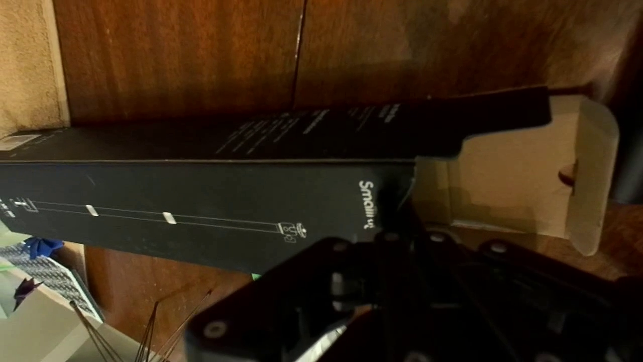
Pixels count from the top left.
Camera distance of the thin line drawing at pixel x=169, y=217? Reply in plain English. From the lens, the thin line drawing at pixel x=169, y=217 is about 0.223 meters away.
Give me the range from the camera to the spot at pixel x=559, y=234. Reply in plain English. The distance between the lens and the spot at pixel x=559, y=234 is 0.208 meters.
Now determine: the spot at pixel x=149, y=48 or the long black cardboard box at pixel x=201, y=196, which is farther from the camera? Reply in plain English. Comparing the spot at pixel x=149, y=48 with the long black cardboard box at pixel x=201, y=196, the object at greater depth is the spot at pixel x=149, y=48.
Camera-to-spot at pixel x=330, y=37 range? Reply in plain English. The range from the camera to the spot at pixel x=330, y=37 is 0.204 meters.
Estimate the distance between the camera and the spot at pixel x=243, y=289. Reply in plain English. As far as I can tell, the spot at pixel x=243, y=289 is 0.098 meters from the camera.
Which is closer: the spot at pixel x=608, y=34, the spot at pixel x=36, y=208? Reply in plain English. Measured from the camera, the closer of the spot at pixel x=608, y=34 and the spot at pixel x=36, y=208 is the spot at pixel x=608, y=34.
